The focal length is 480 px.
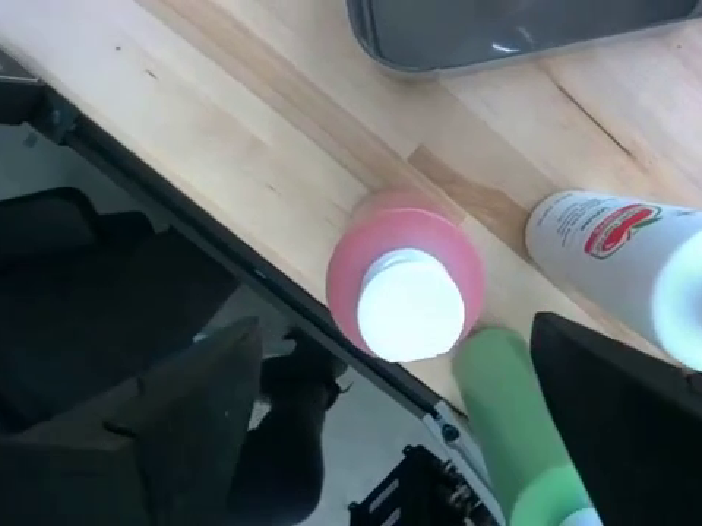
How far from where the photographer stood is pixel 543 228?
0.24 metres

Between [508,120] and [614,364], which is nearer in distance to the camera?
[614,364]

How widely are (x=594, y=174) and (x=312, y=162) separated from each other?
16.0 centimetres

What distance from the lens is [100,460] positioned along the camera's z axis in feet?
0.17

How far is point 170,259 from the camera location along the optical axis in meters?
0.41

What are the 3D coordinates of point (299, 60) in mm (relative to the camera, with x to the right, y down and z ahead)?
(-28, -112, 262)

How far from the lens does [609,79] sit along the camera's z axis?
25.4 cm

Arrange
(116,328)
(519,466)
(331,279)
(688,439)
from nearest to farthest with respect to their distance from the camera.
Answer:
(688,439), (331,279), (519,466), (116,328)

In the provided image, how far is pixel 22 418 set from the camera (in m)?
0.46

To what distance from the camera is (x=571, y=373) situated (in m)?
0.09

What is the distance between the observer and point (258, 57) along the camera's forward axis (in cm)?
26.4

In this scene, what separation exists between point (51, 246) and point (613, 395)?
49.6 cm

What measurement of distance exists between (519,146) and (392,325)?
0.18 m

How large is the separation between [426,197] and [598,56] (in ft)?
0.39

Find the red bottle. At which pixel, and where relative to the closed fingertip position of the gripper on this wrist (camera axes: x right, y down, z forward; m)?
(401, 285), offset (-0.001, -0.013, 0.010)

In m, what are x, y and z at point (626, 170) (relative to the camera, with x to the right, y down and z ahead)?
(0.156, -0.052, 0.262)

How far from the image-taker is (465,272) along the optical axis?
0.471 feet

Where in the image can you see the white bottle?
[672,285]

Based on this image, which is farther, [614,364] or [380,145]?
[380,145]
